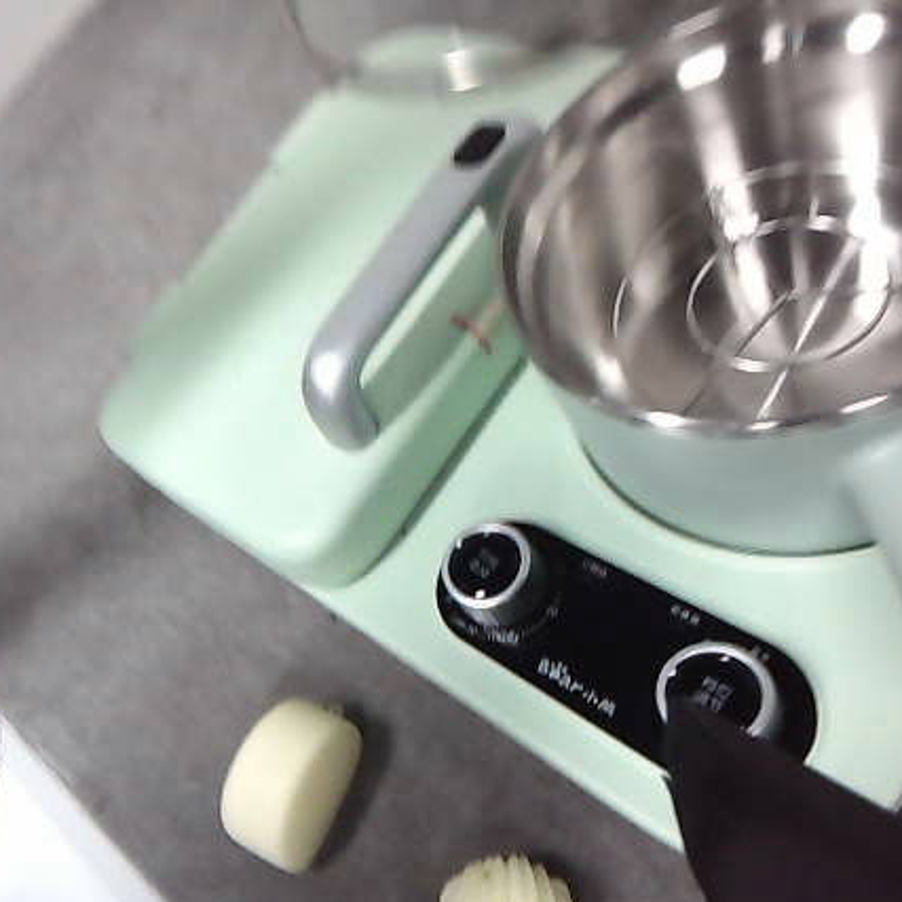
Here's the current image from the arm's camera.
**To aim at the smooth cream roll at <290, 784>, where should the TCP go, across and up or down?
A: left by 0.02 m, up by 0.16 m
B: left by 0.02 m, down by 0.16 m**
B

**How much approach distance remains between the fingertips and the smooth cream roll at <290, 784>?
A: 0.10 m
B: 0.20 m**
B

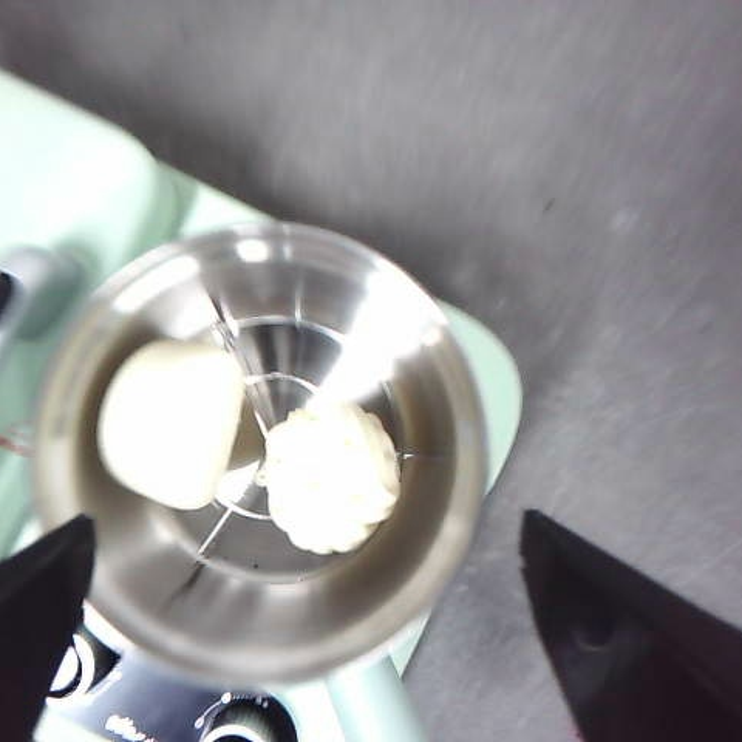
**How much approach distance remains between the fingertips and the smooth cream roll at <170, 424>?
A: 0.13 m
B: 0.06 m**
A

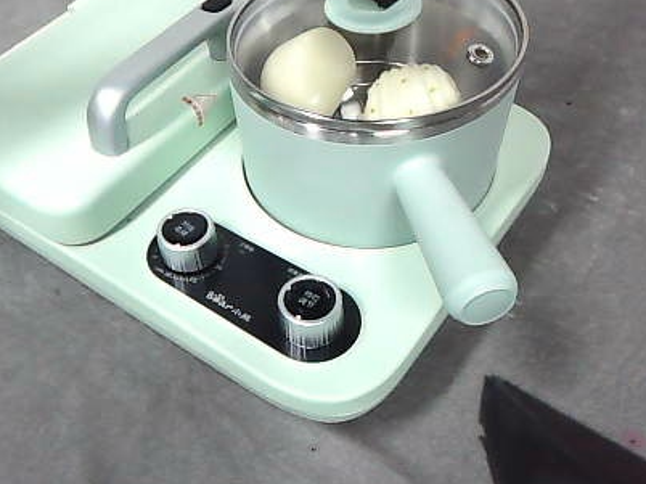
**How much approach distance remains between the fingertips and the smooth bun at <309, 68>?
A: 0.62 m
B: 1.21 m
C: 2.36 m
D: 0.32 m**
D

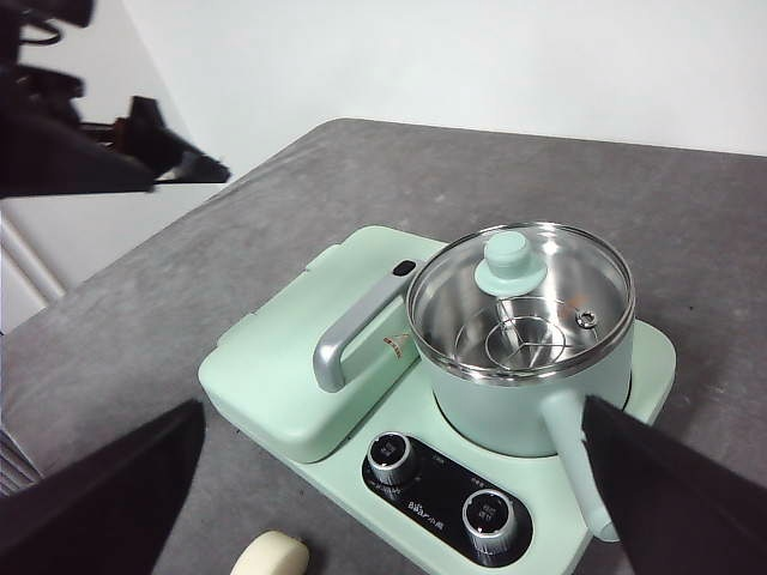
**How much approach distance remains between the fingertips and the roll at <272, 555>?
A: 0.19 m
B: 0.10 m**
A

